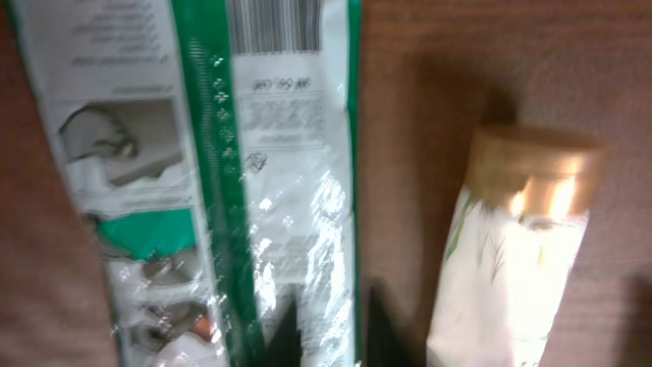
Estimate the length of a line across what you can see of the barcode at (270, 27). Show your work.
Actual size ≈ 3.6 cm
Edges: (230, 27), (320, 27)
Apparent size = 320 − 230 = 90 px
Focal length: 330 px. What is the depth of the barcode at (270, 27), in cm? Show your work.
Distance from the camera = focal length × actual size / apparent size = 330 × 3.6 / 90 = 13.2 cm
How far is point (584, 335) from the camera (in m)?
0.207
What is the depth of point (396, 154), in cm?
16.5
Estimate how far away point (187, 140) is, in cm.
14.6
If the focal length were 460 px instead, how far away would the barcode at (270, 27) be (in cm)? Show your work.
Distance from the camera = focal length × actual size / apparent size = 460 × 3.6 / 90 = 18.4 cm
